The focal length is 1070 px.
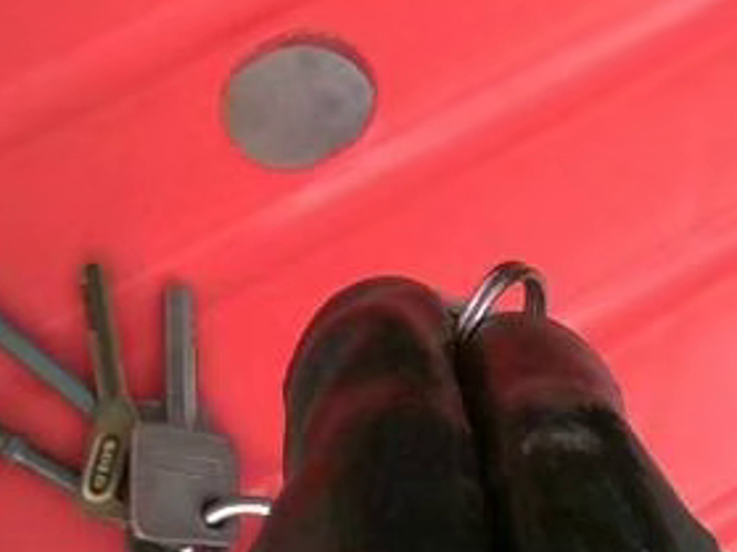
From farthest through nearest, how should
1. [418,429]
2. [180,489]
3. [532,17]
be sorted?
1. [532,17]
2. [180,489]
3. [418,429]

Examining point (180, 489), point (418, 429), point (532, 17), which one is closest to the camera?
point (418, 429)

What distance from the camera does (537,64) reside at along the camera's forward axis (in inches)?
9.28

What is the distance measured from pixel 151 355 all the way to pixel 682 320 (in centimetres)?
11.3

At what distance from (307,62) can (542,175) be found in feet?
0.19

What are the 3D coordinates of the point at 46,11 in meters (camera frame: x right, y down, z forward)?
(-0.070, -0.057, 0.232)

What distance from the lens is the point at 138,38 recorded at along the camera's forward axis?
23.2cm

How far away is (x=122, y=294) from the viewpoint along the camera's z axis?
0.728 ft

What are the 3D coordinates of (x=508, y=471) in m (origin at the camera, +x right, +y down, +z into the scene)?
(0.009, 0.012, 0.068)

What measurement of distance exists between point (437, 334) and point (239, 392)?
0.13m

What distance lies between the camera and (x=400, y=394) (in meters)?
0.07

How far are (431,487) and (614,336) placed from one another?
0.17m

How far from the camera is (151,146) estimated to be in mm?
228

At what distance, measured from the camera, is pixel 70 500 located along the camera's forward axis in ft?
0.70

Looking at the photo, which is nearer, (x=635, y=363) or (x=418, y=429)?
(x=418, y=429)

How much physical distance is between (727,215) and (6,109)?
157 mm

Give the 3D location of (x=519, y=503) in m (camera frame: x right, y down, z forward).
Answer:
(0.009, 0.014, 0.064)

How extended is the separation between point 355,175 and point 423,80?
26 millimetres

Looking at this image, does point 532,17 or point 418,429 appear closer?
point 418,429

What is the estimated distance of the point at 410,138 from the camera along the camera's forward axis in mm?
231

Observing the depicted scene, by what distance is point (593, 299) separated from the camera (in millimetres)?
228

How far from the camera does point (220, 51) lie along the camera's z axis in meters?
0.23
